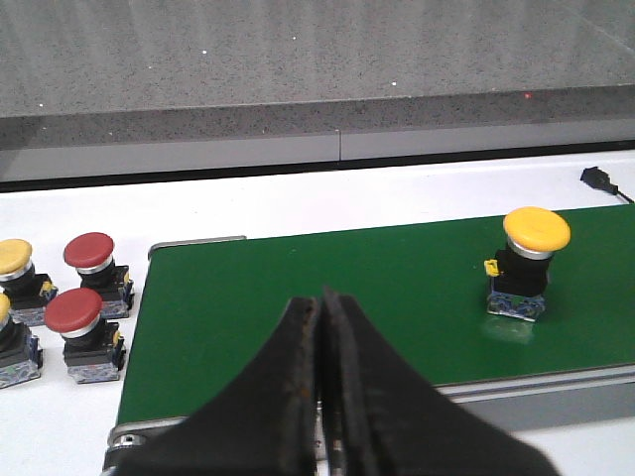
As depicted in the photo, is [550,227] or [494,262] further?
[494,262]

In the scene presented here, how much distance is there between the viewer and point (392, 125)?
561 millimetres

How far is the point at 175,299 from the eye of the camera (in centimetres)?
35.5

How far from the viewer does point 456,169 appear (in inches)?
23.33

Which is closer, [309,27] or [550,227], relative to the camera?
[550,227]

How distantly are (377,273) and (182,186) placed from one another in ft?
0.980

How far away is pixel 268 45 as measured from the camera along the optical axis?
655 millimetres

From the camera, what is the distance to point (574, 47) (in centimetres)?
62.8

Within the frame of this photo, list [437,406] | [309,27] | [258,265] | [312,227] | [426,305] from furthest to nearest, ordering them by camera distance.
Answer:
[309,27]
[312,227]
[258,265]
[426,305]
[437,406]

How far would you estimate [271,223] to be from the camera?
20.59 inches

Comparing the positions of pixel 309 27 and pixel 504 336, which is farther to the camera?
pixel 309 27

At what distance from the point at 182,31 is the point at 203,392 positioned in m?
0.562

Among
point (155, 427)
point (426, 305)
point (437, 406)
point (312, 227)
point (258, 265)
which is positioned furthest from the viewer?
point (312, 227)

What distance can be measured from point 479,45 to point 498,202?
0.758ft

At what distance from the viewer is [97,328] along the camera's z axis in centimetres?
35.4

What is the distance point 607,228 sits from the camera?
1.330 feet

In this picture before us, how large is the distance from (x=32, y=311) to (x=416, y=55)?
0.507m

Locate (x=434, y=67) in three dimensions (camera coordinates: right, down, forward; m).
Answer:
(0.139, -0.178, 0.588)

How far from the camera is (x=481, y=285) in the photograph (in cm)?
36.0

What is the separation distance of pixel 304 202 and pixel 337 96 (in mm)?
123

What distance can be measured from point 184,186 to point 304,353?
0.513m

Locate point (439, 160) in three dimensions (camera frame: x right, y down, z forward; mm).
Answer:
(150, -69, 606)

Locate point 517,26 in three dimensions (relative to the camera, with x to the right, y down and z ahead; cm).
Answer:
(28.1, -26.8, 69.2)
